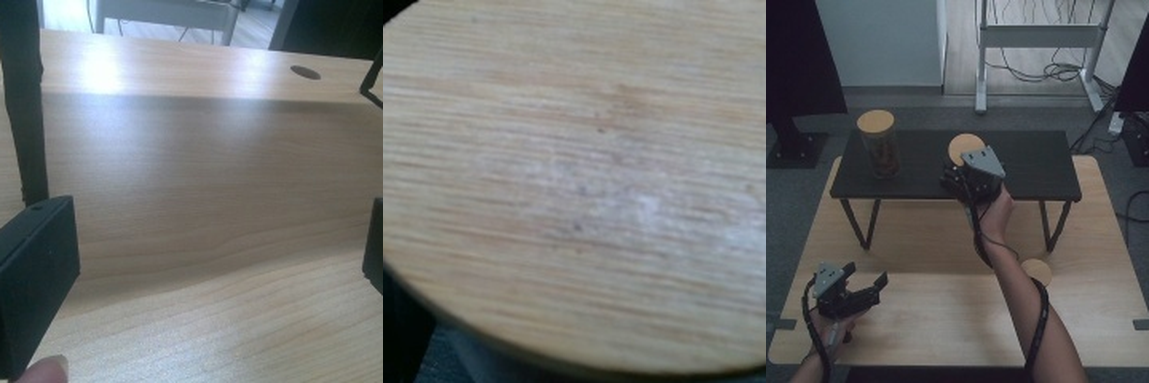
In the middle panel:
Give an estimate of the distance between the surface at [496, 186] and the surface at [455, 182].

The vector from the surface at [496, 186] to the surface at [455, 182] has a length of 6 mm.

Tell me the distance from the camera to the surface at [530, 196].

The scene depth at the surface at [530, 196] is 61 mm.

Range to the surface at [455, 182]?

Looking through the camera, the surface at [455, 182] is about 62 mm away.

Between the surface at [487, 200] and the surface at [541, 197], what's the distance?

Measured point to point, the surface at [487, 200] and the surface at [541, 197] are 8 mm apart.

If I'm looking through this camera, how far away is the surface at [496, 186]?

The distance between the camera and the surface at [496, 186] comes out to 62 mm.

